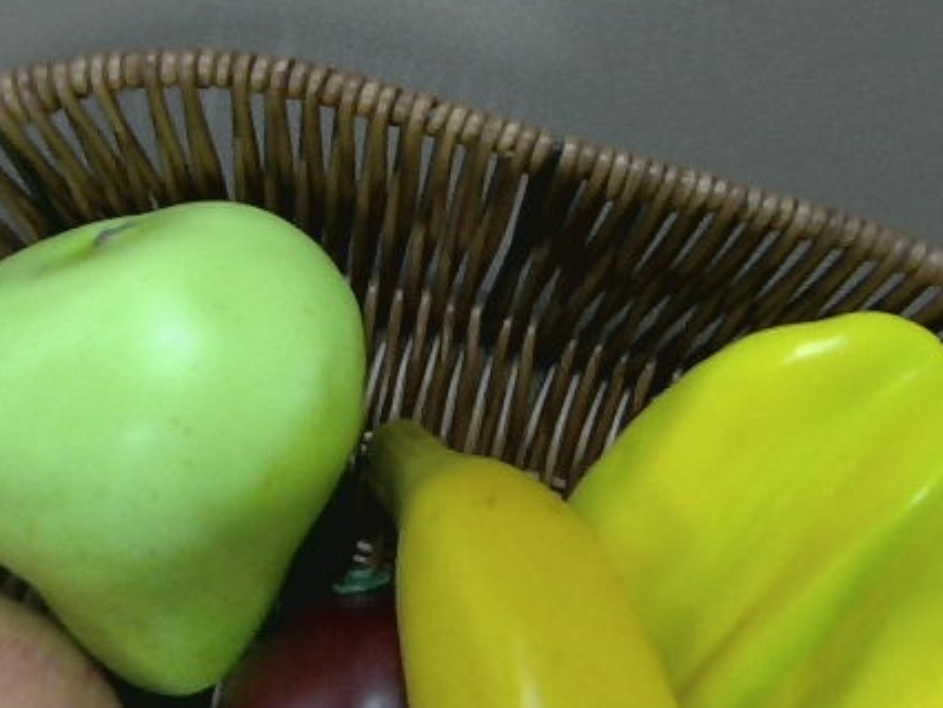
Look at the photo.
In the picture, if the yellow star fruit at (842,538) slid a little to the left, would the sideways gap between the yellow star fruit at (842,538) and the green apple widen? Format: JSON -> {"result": "no"}
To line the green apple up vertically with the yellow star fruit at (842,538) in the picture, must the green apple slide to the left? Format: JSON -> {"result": "no"}
